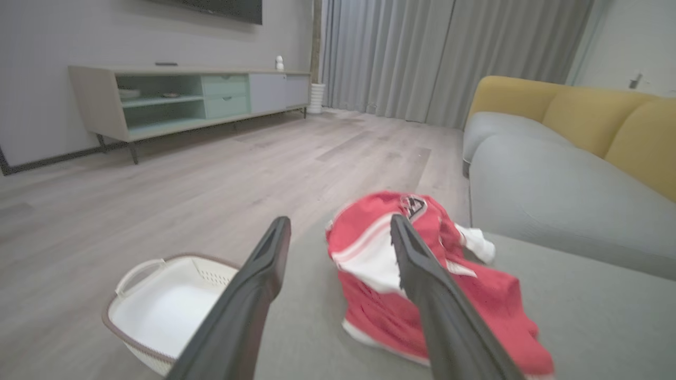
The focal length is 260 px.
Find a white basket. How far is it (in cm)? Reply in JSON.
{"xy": [156, 312], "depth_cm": 56.8}
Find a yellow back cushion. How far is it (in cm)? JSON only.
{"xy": [588, 111], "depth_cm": 154.5}
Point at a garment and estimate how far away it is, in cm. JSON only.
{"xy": [381, 322], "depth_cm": 24.3}
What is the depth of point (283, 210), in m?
1.186
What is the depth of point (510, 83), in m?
2.381
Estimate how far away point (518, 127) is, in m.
1.739
